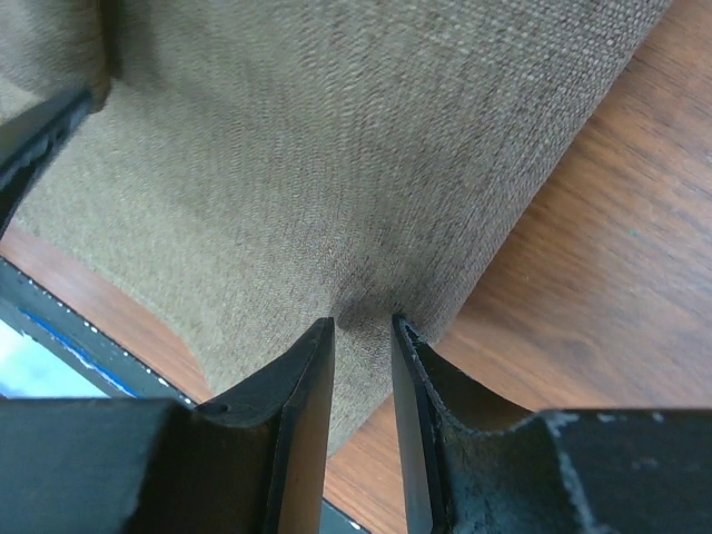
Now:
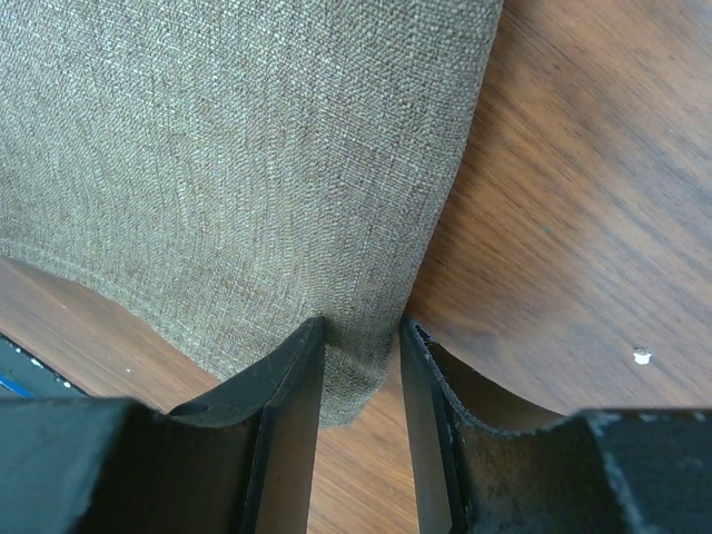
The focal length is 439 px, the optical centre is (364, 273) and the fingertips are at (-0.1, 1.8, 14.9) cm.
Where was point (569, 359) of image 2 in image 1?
[674, 368]
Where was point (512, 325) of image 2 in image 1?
[605, 333]
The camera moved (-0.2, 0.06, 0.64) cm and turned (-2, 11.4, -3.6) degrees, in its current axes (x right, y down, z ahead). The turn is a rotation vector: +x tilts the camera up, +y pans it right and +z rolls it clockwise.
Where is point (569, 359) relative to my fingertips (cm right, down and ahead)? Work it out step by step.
Match in image 1: (674, 368)
Lens distortion: small, but the point shifts too little to triangulate reliably
Estimated depth ~ 13.5 cm
Right of the camera = (x - centre x) * depth / focal length = (569 - 364) * 13.5 / 439 = 6.3 cm
Down from the camera = (y - centre y) * depth / focal length = (359 - 273) * 13.5 / 439 = 2.6 cm
From the fingertips = (right, down, depth) - fingertips = (6.3, 2.6, 13.5) - (-0.1, 1.8, 14.9) = (6.4, 0.8, -1.4) cm
If I closed now, would that point be between the fingertips? no
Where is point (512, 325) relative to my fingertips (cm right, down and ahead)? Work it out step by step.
Match in image 1: (605, 333)
Lens distortion: small, but the point shifts too little to triangulate reliably
Estimated depth ~ 13.4 cm
Right of the camera = (x - centre x) * depth / focal length = (512 - 364) * 13.4 / 439 = 4.5 cm
Down from the camera = (y - centre y) * depth / focal length = (325 - 273) * 13.4 / 439 = 1.6 cm
From the fingertips = (right, down, depth) - fingertips = (4.5, 1.6, 13.4) - (-0.1, 1.8, 14.9) = (4.6, -0.2, -1.5) cm
If I closed now, would that point be between the fingertips? maybe
